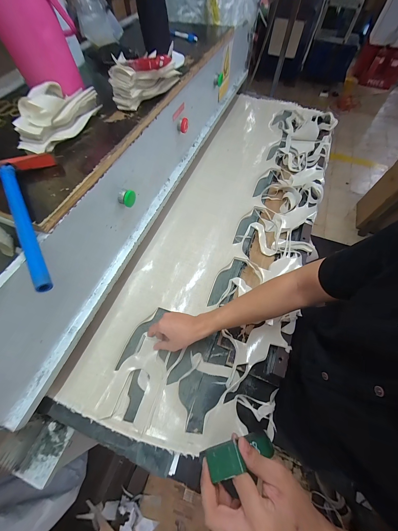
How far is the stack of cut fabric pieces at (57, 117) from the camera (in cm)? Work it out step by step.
Edge pixels: (17, 145), (96, 97)
Actual span ≈ 18.8 cm
Span in pixels = √((96 − 17)² + (145 − 97)²) = 92 px
Focal length ≈ 210 px
Distance from the camera = focal length × actual span ÷ span in pixels = 210 × 18.8 ÷ 92 = 42.9 cm
